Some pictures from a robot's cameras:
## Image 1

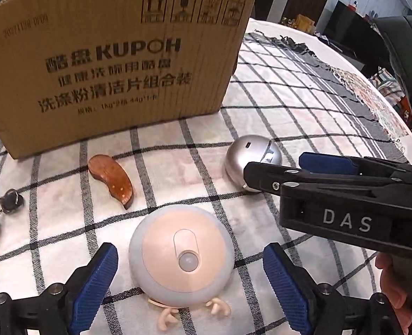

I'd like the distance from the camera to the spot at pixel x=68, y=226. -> Roughly 5.4 in.
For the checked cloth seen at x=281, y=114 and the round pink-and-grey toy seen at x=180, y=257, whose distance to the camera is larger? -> The checked cloth lies farther out.
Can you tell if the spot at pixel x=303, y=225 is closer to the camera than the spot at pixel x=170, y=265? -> yes
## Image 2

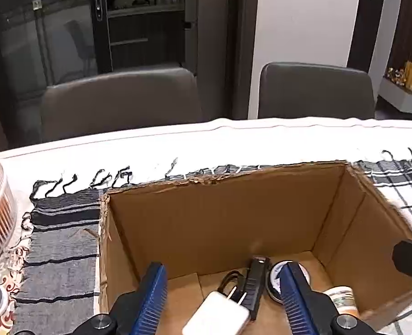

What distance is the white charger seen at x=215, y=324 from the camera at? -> Close to 9.0 in.
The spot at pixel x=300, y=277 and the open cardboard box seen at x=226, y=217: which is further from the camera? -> The open cardboard box seen at x=226, y=217.
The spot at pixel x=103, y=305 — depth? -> I'd say 5.3 in.
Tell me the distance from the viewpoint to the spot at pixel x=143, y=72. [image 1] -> It's about 6.2 in away.
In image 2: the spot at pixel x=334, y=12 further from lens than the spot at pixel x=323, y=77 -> yes
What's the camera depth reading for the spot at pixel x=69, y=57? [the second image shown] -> I'd say 50.3 in.
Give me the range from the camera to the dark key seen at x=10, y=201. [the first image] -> 5.0 in, roughly.
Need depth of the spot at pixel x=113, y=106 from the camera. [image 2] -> The spot at pixel x=113, y=106 sits about 23.0 in away.
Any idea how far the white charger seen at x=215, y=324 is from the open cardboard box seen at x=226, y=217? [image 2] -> About 4.0 in.
